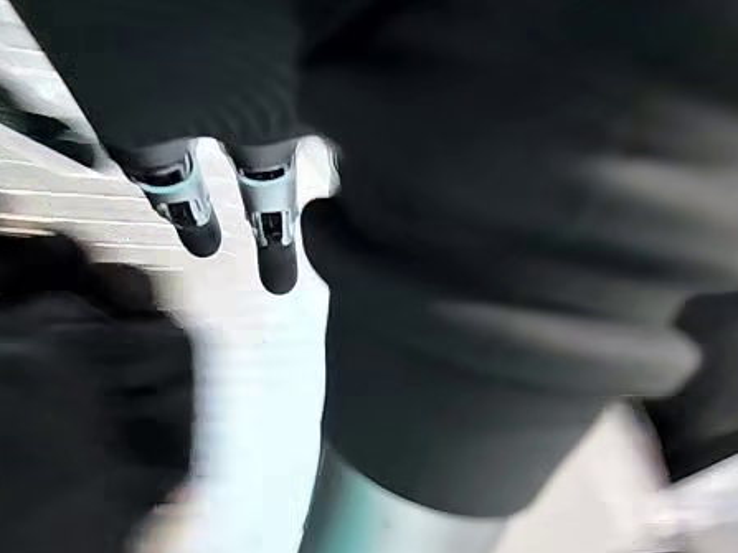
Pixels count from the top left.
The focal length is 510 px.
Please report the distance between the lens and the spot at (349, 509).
Its depth is about 6.9 centimeters.
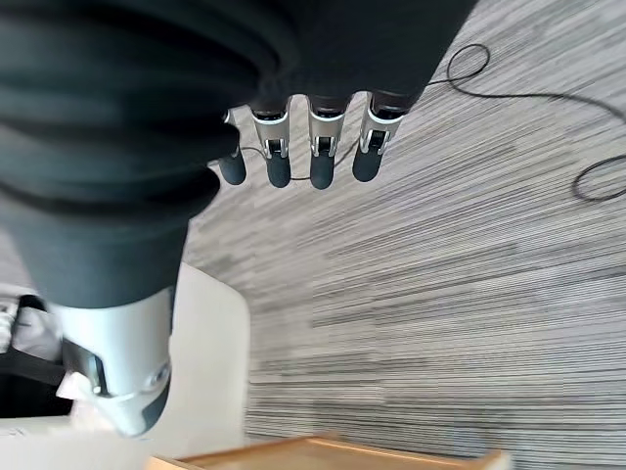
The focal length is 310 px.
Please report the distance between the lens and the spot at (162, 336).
Its depth is about 7.8 centimeters.
